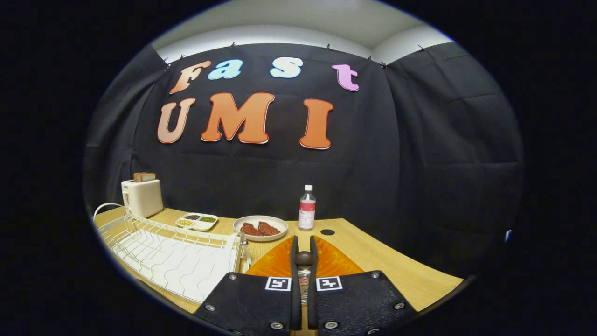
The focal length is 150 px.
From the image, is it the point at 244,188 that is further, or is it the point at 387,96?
the point at 387,96

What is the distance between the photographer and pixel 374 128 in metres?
0.742

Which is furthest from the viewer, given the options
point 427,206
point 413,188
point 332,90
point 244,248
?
point 332,90

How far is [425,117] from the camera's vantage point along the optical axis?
1.891 feet

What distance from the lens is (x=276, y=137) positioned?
675mm

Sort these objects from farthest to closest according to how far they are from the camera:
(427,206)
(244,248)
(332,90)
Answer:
(332,90)
(427,206)
(244,248)

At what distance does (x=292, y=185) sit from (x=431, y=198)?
27.91 inches

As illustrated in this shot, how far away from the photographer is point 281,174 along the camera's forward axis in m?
0.677

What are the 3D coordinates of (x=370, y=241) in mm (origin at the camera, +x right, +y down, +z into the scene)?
(222, 252, 417)

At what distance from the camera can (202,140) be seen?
0.621m

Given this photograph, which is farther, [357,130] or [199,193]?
[357,130]

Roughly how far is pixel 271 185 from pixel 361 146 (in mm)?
501

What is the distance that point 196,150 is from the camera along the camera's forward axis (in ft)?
2.021

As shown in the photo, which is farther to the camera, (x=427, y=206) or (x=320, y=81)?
(x=320, y=81)

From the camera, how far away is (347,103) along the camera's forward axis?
73.3cm

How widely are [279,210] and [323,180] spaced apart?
0.849 feet

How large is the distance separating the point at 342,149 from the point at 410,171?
0.408m

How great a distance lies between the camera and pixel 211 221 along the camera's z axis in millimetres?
489

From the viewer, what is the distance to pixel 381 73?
2.447ft

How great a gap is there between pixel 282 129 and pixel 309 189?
1.162 ft

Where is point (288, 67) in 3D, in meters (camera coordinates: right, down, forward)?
(-0.082, -0.718, 0.685)

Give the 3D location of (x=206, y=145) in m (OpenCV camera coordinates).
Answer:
(-0.460, -0.158, 0.625)

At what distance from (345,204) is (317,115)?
0.521 metres
